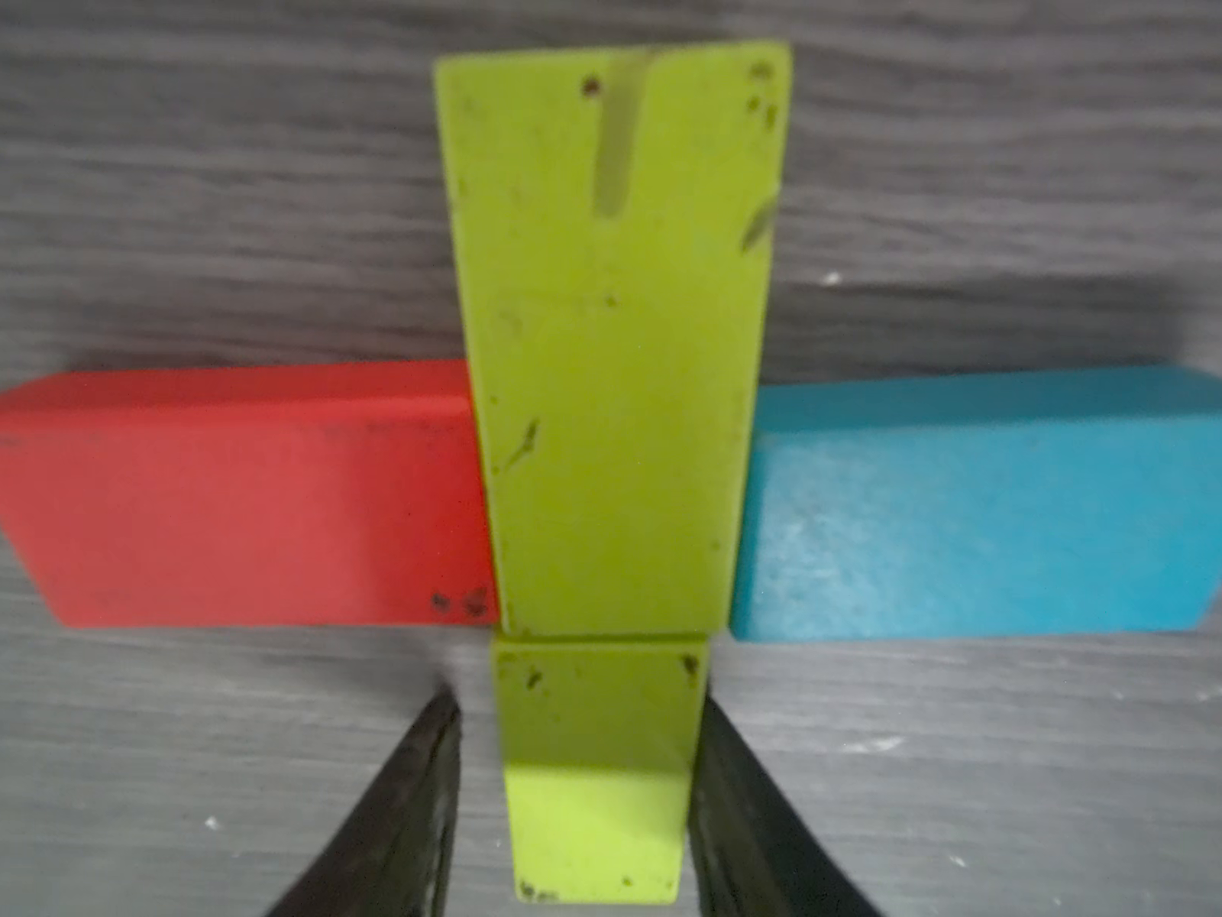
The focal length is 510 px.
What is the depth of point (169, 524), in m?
0.062
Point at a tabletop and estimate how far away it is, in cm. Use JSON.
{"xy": [132, 199], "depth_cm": 5.9}
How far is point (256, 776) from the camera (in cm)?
10.4
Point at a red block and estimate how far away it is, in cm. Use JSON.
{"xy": [226, 500], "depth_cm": 6.1}
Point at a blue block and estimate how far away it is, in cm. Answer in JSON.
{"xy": [964, 508], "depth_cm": 5.9}
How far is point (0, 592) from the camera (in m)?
0.085
